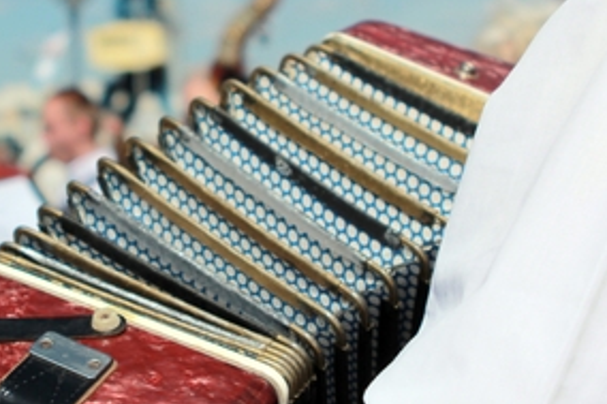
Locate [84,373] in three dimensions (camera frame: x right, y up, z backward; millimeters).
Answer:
(-196, -153, -1037)

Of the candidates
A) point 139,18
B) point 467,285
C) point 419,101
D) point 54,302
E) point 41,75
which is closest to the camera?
point 467,285

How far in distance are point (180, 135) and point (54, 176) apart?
423 cm

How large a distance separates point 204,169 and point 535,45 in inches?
23.1

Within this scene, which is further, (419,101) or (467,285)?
(419,101)

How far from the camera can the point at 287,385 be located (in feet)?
3.58

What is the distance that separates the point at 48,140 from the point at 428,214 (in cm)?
449

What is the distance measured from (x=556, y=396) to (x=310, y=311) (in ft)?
1.65

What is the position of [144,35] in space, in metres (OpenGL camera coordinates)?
(-1.69, 1.77, -12.19)

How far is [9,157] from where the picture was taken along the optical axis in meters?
14.8

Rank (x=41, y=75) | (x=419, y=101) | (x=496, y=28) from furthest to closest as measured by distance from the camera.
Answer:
(x=41, y=75) > (x=496, y=28) > (x=419, y=101)

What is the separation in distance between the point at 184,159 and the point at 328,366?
317mm

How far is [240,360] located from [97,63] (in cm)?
1141

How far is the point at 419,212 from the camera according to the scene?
4.10ft

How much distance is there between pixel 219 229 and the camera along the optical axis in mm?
1272

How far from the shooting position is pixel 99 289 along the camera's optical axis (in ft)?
3.95

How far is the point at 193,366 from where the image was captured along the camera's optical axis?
1087 mm

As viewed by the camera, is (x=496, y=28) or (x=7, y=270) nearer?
(x=7, y=270)

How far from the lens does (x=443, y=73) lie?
1.42m

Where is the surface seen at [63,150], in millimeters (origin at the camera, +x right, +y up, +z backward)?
(-1137, 241, -5427)

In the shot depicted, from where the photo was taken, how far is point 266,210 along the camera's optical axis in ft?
4.18

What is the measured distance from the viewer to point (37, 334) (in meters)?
1.10
